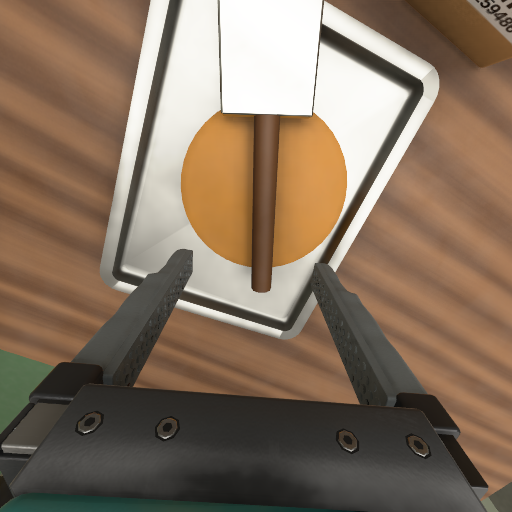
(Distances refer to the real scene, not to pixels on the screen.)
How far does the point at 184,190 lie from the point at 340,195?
5.52 inches

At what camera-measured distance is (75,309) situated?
0.276m

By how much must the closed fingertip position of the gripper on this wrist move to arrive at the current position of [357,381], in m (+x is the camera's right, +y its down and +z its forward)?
(0.040, 0.039, -0.075)

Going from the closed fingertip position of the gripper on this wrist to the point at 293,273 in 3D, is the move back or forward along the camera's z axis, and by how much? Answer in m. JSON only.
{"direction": "forward", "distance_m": 0.099}

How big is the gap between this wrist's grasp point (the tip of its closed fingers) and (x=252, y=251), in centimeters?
6.3

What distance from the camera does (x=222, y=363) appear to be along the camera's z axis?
0.316 meters

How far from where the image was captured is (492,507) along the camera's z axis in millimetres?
1614

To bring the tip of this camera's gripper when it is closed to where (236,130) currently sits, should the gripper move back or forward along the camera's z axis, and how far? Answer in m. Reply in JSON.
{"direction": "forward", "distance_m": 0.033}

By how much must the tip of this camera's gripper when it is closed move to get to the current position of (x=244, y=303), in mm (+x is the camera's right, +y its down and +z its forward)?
(-11, 46, 111)

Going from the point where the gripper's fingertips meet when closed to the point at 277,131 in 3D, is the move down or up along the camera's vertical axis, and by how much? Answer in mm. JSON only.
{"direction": "up", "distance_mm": 102}

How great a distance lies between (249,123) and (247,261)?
0.122m

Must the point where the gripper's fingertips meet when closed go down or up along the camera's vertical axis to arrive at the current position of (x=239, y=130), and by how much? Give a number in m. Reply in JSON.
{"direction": "up", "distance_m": 0.110}

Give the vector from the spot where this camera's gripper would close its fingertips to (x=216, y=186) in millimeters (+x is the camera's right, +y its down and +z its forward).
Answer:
(-33, -69, 49)

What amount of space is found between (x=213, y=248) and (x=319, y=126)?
0.141 m

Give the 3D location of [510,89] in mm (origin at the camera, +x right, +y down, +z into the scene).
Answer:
(217, -142, 211)

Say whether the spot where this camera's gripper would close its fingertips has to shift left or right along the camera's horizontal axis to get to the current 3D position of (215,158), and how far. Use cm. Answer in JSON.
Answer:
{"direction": "left", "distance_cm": 3.2}

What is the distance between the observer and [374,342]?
9.6cm

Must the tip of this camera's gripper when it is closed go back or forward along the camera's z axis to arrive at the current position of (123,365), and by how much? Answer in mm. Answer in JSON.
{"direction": "back", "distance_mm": 91}

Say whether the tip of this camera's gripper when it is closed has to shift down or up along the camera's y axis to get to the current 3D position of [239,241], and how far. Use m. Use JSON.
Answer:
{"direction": "up", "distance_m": 0.022}

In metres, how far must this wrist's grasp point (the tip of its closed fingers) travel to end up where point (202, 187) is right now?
0.095
